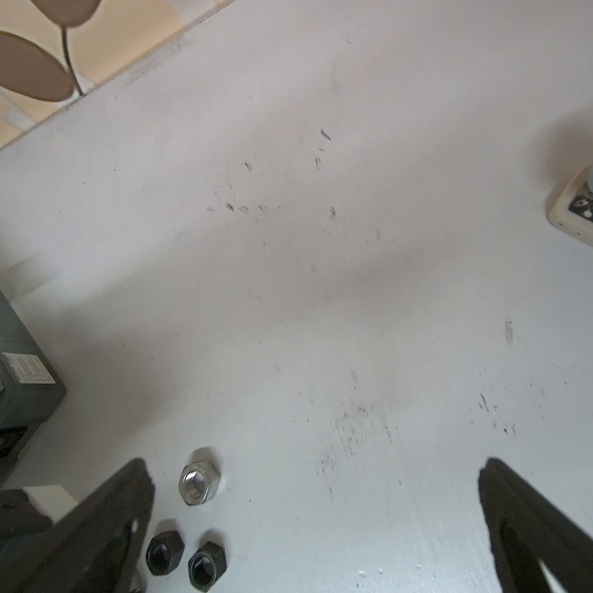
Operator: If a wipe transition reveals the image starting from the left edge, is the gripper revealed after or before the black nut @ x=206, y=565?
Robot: After
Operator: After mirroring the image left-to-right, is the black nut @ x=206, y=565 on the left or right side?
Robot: Right
